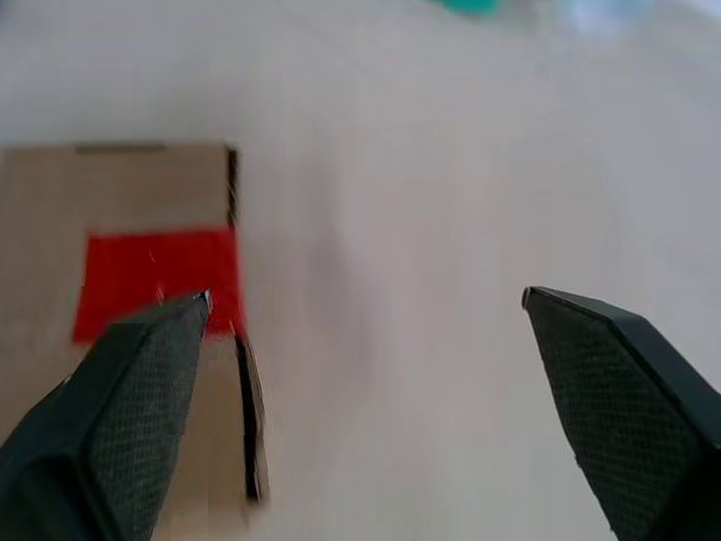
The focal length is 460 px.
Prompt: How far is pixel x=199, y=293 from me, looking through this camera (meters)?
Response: Approx. 0.101 m

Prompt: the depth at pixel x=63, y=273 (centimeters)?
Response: Approx. 15.3 cm

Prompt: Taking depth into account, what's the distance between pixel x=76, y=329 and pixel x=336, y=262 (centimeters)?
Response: Approx. 12.8 cm

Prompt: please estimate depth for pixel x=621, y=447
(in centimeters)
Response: Approx. 7.0 cm

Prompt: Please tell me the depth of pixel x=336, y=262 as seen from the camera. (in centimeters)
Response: Approx. 24.1 cm

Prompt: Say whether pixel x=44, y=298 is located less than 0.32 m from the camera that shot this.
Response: Yep

